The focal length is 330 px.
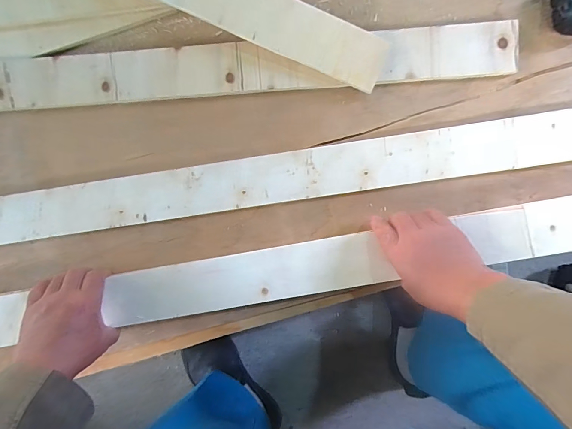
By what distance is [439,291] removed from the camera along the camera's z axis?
14.55 inches

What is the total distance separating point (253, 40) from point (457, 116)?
31.0cm

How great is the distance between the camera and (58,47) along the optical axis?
492mm

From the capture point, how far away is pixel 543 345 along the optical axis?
267 millimetres

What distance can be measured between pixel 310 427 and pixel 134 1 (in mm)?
798

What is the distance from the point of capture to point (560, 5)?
17.97 inches

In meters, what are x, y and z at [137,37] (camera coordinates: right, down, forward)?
(-0.230, -0.274, 0.500)

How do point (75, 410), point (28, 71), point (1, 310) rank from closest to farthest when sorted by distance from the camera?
point (75, 410) < point (1, 310) < point (28, 71)

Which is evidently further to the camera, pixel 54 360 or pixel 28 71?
pixel 28 71

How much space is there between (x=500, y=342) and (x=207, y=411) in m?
0.372

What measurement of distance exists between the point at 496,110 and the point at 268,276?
40.3cm

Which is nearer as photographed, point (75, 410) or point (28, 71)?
point (75, 410)

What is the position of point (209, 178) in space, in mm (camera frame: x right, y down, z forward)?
(-112, -52, 473)

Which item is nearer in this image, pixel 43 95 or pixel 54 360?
pixel 54 360

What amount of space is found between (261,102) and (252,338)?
1.438 feet

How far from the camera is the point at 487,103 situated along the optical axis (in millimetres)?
482

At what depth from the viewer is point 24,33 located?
0.500 meters

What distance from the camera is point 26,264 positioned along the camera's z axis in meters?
0.463

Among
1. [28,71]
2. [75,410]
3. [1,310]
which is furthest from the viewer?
[28,71]

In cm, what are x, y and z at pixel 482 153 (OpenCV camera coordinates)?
(27.4, -8.5, 46.8)

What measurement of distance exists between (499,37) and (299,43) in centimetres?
28.0

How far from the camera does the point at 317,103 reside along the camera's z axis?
0.490 m

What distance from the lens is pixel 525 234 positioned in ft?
1.449
